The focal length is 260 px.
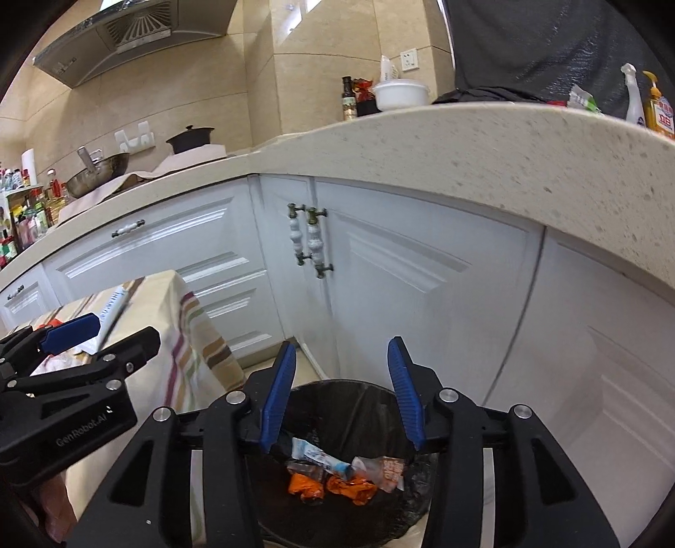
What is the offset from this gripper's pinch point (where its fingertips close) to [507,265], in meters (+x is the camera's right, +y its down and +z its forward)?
(0.115, -0.049, 0.025)

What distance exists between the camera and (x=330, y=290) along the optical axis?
46.9 centimetres

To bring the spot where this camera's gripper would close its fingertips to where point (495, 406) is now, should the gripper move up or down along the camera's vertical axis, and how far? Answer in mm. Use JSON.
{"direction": "down", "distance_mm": 80}

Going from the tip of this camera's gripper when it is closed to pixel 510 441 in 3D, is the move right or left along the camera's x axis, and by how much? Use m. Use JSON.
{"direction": "right", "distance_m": 0.050}

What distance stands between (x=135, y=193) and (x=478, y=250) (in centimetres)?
77.2

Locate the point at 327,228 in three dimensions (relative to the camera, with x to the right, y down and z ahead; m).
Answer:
(-0.021, -0.085, 0.394)

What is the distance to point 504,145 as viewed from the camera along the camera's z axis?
0.319ft

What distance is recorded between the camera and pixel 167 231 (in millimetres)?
618

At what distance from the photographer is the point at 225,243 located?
0.730m

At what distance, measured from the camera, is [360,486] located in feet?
0.913

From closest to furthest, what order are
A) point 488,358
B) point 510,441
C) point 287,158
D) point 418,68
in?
point 510,441 < point 488,358 < point 287,158 < point 418,68

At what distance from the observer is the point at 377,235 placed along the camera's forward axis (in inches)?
11.28

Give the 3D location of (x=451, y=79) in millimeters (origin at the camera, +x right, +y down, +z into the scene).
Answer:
(384, -711, 632)

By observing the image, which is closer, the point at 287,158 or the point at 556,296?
the point at 556,296

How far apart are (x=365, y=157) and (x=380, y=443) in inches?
15.07

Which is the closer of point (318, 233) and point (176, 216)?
point (318, 233)

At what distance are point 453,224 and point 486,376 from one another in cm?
13.9

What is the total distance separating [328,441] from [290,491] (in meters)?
0.113

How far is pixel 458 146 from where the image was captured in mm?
123

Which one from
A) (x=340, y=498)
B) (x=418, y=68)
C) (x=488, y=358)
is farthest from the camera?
(x=418, y=68)

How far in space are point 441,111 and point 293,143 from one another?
0.260 meters

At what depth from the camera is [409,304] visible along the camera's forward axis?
10.85 inches

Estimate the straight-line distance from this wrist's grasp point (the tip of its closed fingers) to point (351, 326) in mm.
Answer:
311

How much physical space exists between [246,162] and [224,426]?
0.734m

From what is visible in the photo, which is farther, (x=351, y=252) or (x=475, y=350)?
(x=351, y=252)

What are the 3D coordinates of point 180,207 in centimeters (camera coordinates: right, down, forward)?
(-45.5, -21.6, 60.8)

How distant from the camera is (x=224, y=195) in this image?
0.665 meters
